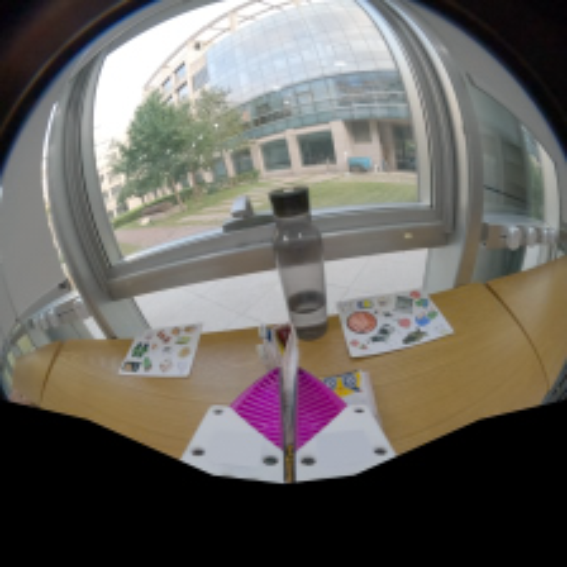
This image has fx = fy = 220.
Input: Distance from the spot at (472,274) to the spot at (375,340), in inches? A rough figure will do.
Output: Approximately 13 inches.
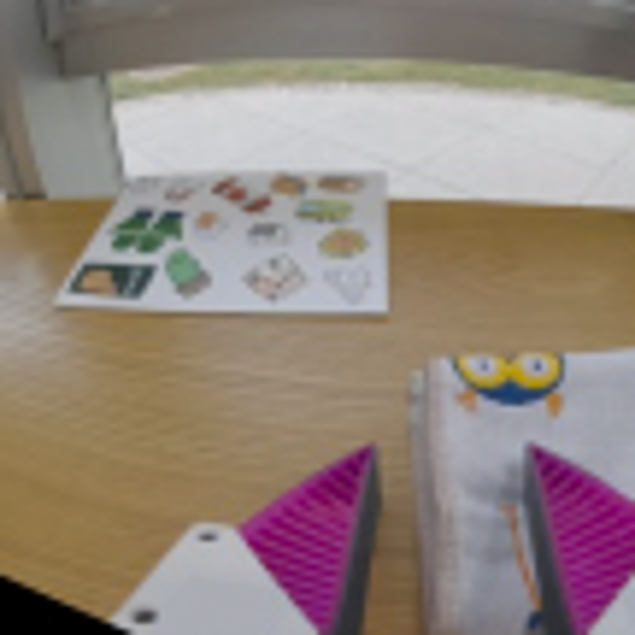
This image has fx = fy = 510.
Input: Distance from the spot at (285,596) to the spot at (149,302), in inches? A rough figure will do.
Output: Approximately 9 inches.
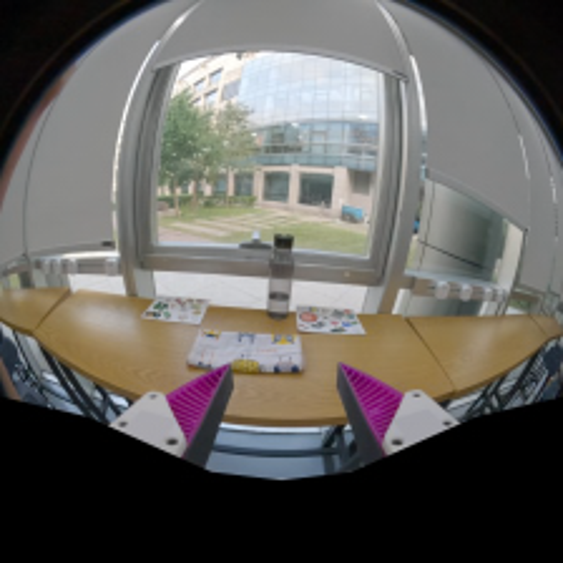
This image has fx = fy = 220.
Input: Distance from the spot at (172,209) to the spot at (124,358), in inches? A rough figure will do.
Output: Approximately 21 inches.
